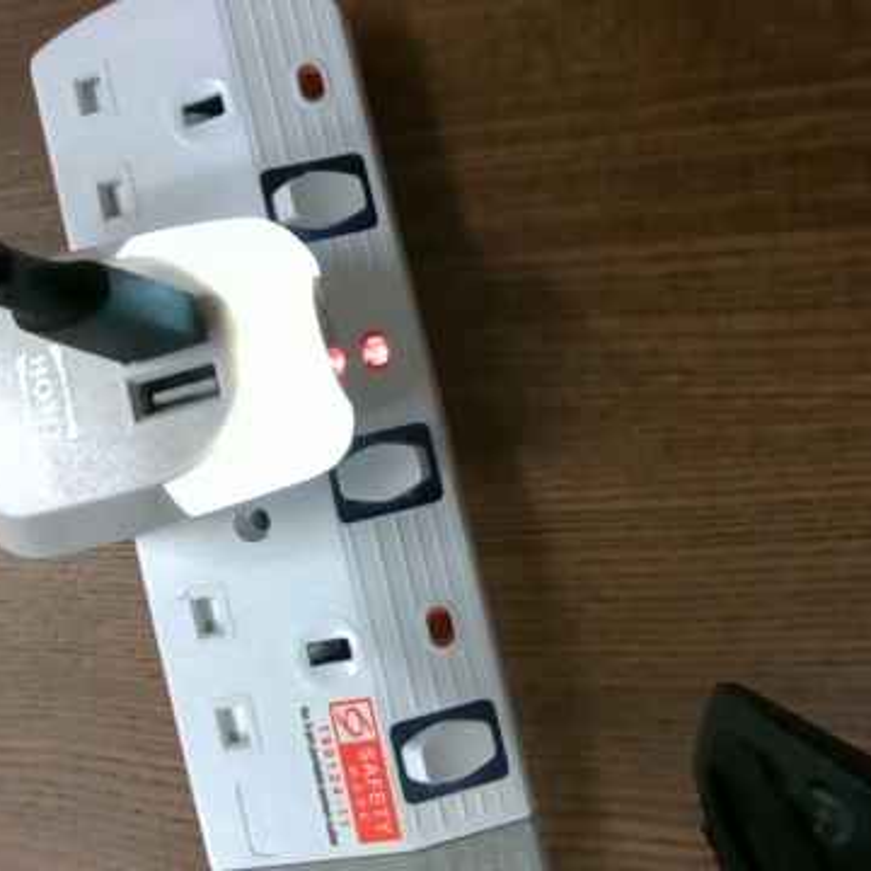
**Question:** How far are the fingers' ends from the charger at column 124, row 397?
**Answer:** Around 5.7 centimeters to the charger at column 124, row 397.

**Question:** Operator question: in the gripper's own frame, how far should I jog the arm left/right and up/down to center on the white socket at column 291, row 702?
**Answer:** Shift 0.6 centimeters left and 3.9 centimeters down.

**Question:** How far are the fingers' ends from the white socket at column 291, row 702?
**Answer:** Around 6.0 centimeters to the white socket at column 291, row 702.

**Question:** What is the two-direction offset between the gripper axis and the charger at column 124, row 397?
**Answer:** It's 3.0 centimeters left and 2.6 centimeters up in the gripper's frame.

